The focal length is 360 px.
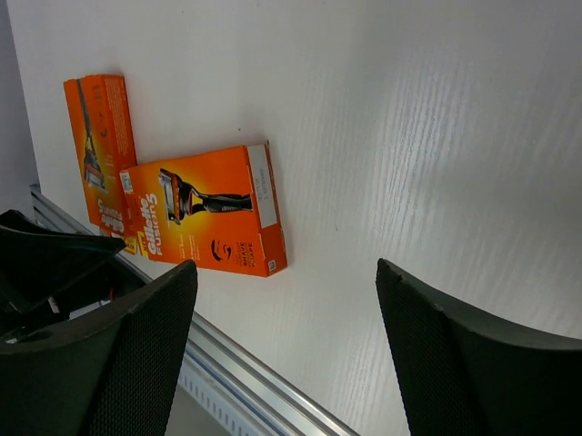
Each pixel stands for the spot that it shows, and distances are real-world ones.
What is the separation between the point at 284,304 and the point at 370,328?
79mm

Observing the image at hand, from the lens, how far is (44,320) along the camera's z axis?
0.409 m

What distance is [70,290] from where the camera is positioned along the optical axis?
0.453 metres

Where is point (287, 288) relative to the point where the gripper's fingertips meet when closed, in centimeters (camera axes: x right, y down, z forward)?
(0.1, 3.6, 13.9)

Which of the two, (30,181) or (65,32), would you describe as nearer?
(65,32)

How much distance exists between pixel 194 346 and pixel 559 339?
399 millimetres

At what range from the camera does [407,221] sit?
20.9cm

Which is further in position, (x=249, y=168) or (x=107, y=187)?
(x=107, y=187)

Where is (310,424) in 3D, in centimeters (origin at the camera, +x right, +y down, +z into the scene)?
(1.9, 18.2, 31.1)

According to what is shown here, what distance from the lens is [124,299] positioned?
0.335 ft

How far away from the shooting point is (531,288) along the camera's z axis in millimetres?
175

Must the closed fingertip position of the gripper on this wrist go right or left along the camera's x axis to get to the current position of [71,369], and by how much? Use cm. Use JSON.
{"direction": "left", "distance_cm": 3.8}

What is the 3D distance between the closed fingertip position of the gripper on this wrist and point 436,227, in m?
0.099

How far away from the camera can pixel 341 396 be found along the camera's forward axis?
28.0 centimetres

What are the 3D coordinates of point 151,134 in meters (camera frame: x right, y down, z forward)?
(-0.141, -0.086, 0.360)

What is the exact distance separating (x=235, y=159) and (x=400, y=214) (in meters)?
0.120

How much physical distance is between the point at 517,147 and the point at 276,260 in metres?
0.171

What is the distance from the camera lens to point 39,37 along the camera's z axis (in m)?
0.480

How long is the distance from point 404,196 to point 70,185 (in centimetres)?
52.4

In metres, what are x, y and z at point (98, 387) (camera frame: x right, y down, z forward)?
(-0.040, 0.035, 0.073)

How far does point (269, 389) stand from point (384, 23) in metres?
0.315

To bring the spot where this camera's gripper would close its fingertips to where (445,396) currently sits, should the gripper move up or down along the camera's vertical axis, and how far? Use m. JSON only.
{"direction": "down", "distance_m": 0.022}

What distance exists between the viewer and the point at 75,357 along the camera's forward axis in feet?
0.213

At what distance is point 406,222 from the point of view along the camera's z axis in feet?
0.688

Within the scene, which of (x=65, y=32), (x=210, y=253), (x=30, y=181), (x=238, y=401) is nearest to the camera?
(x=210, y=253)

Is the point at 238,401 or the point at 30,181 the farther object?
the point at 30,181

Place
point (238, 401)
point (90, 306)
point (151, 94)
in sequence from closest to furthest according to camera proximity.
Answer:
point (151, 94)
point (238, 401)
point (90, 306)
